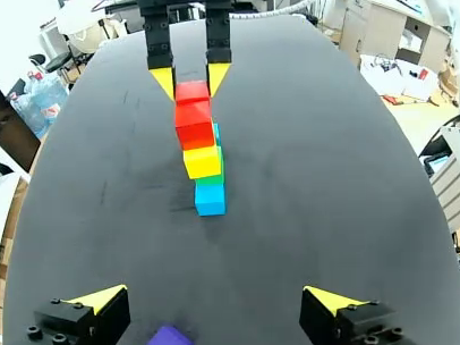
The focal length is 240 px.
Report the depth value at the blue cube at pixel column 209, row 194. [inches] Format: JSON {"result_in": 10.0}
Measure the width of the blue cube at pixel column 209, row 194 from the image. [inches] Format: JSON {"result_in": 1.2}
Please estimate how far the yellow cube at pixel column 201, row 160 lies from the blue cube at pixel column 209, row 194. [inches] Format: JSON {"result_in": 2.1}
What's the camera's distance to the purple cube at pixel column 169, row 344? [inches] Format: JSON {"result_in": 7.4}
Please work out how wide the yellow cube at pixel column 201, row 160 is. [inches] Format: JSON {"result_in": 1.3}
